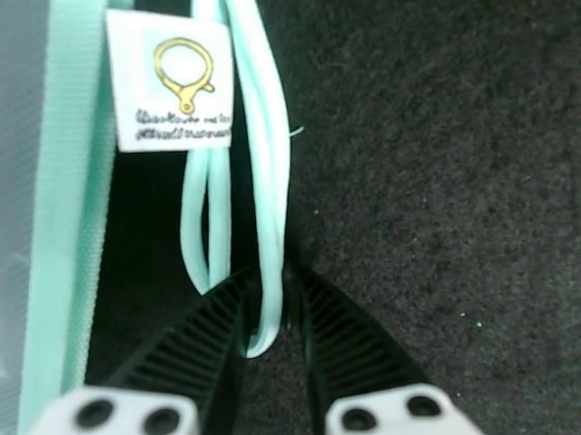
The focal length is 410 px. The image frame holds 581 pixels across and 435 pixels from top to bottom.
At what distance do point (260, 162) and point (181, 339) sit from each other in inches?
1.94

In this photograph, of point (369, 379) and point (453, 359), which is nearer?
point (369, 379)

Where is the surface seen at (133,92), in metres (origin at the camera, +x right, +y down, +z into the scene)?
(-0.037, -0.029, 0.099)

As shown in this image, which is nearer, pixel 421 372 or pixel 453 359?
pixel 421 372

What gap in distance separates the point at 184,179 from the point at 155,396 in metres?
0.060

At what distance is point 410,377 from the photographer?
86mm

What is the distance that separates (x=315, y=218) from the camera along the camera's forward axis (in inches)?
5.16

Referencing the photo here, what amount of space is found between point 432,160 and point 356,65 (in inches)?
1.40

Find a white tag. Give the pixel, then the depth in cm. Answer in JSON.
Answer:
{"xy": [167, 76], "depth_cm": 10.1}

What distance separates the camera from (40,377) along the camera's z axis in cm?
12.5

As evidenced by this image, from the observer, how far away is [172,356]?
93 millimetres

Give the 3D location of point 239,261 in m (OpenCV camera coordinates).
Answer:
(-0.016, 0.016, 0.133)

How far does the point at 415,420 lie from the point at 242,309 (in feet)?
0.174

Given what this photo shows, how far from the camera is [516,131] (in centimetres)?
11.7

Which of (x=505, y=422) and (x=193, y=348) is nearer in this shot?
(x=193, y=348)

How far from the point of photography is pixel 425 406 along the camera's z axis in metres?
0.079

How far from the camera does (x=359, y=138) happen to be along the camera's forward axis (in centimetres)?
12.1

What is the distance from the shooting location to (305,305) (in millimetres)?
110
